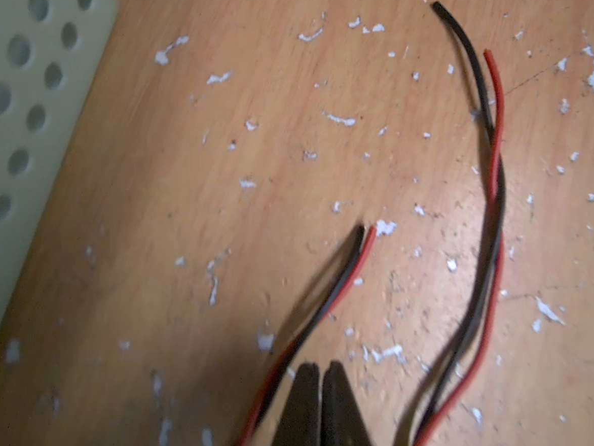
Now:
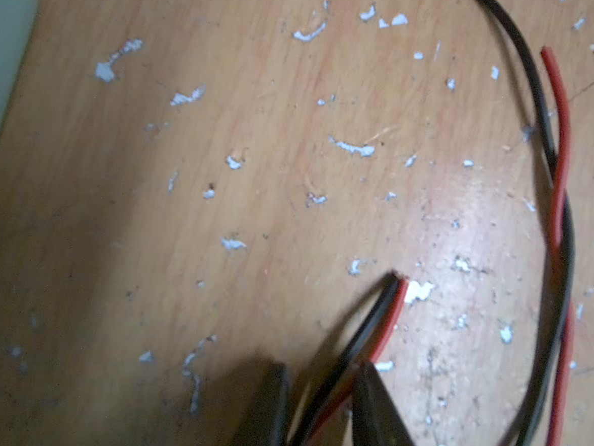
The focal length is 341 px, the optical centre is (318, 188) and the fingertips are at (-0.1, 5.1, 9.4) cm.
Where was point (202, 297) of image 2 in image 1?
[222, 221]
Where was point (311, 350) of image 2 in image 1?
[301, 264]
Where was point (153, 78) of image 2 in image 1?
[195, 63]
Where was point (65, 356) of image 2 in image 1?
[122, 256]
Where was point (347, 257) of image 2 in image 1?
[331, 199]
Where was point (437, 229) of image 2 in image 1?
[400, 182]
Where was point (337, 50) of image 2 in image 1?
[330, 49]
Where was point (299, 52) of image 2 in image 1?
[302, 48]
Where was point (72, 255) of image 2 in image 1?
[131, 186]
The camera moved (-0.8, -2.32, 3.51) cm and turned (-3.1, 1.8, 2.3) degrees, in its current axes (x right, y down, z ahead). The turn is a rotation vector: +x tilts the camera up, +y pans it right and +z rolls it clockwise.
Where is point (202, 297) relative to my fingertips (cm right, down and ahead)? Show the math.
Same point in image 1: (222, 221)
Lens distortion: small
Corrected for the turn = (222, 221) rotated by (3.1, -1.8, -2.3) degrees = (212, 207)
Disparity in y = 207 - 297 = -90 px
Pixels from centre = 207 - 188 = 19 px
Depth = (focal length × move down - pixels from centre × move ahead) / disparity = (341 × (-2.32) - 19 × 3.51) / (-90) = (-791.12 - 66.69) / (-90) = -857.81 / (-90) = 9.5 cm
Right of the camera ≈ -3.3 cm
Down from the camera ≈ 2.8 cm
From the fingertips = (right, down, depth) - fingertips = (-3.3, 2.8, 9.5) - (-0.1, 5.1, 9.4) = (-3.2, -2.3, 0.1) cm
Between the fingers? no
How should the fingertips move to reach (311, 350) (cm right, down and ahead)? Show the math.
Same point in image 1: (301, 264)
Lens distortion: small
Corrected for the turn = (301, 264) rotated by (3.1, -1.8, -2.3) degrees = (293, 246)
Disparity in y = 246 - 350 = -104 px
Pixels from centre = 246 - 188 = 58 px
Depth = (focal length × move down - pixels from centre × move ahead) / disparity = (341 × (-2.32) - 58 × 3.51) / (-104) = (-791.12 - 203.58) / (-104) = -994.7 / (-104) = 9.6 cm
Right of the camera ≈ -0.2 cm
Down from the camera ≈ 4.2 cm
From the fingertips = (right, down, depth) - fingertips = (-0.2, 4.2, 9.6) - (-0.1, 5.1, 9.4) = (-0.1, -0.9, 0.2) cm
Between the fingers? maybe
